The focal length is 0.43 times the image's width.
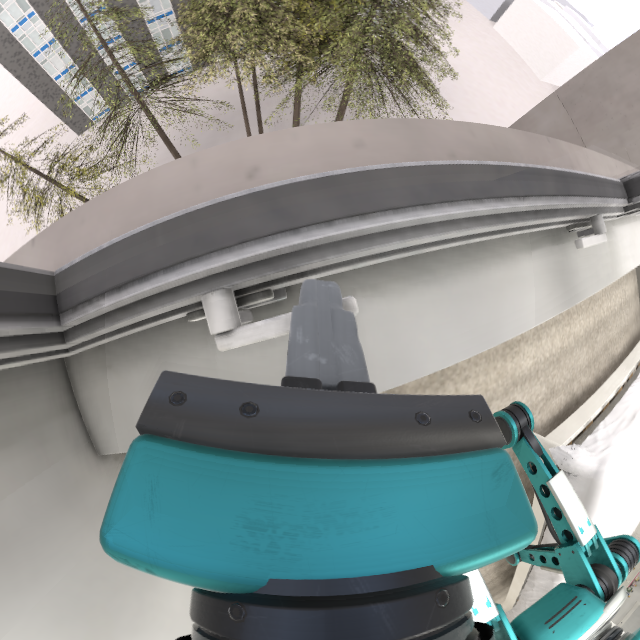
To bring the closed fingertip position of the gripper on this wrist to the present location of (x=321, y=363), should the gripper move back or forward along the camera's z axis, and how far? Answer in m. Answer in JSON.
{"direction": "back", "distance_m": 0.062}

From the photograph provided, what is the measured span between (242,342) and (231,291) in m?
0.034

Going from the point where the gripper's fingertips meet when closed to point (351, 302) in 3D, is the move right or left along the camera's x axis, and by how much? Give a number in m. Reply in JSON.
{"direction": "right", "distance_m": 0.020}

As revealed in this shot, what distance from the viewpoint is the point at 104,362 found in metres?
0.227

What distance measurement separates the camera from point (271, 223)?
0.469 feet

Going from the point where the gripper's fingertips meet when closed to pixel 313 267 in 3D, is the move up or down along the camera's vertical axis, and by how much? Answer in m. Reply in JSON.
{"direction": "up", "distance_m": 0.026}

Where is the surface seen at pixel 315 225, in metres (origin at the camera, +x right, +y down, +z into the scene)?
(-0.003, -0.054, 0.150)

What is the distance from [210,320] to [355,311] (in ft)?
0.294

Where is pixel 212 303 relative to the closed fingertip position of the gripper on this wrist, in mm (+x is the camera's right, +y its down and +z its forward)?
(-65, 0, 7)

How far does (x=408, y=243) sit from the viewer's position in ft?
0.604

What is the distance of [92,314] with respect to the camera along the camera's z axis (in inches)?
5.48

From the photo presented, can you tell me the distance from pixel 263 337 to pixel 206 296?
45 mm

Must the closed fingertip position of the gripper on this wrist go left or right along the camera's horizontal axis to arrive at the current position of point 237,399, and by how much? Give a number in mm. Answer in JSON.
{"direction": "left", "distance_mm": 18}

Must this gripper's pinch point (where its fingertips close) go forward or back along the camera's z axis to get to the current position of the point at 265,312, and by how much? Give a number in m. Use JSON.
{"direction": "forward", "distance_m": 0.093}

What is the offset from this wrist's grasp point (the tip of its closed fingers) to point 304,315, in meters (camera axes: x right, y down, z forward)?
(-0.005, 0.008, -0.041)

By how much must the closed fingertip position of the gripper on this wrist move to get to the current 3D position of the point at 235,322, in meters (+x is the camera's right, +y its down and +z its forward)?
(-0.052, 0.012, 0.013)

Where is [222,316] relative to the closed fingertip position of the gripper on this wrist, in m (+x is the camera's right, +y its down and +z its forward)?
(-0.059, 0.008, 0.009)

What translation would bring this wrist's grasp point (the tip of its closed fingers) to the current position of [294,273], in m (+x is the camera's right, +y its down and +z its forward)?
(-0.017, -0.023, 0.037)

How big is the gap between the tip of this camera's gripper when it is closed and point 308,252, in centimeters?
3.6

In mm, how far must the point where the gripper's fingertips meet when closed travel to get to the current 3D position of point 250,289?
63
